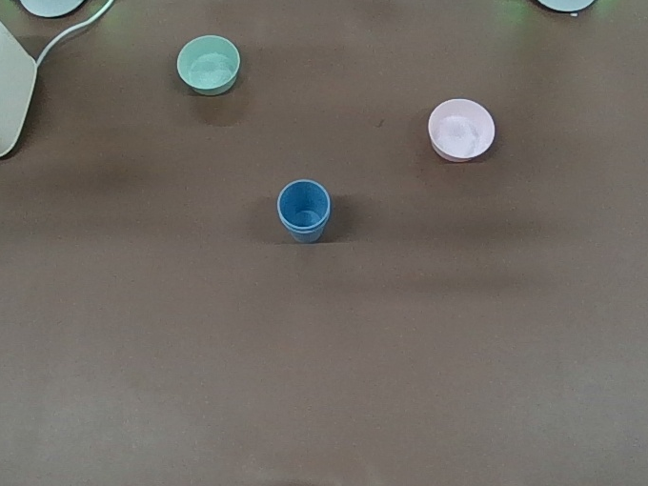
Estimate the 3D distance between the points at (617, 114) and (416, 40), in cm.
40.8
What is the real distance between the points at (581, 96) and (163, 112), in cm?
81.0
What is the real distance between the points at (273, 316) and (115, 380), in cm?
28.2
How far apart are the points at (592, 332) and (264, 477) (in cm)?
58.9
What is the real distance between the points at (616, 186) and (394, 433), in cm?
60.0
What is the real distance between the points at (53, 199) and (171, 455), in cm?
50.7
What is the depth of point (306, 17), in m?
1.278
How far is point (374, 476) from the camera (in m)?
0.979
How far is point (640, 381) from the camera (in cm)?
102.4
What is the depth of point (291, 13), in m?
1.281
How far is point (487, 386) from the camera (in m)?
1.025
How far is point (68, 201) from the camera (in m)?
1.161
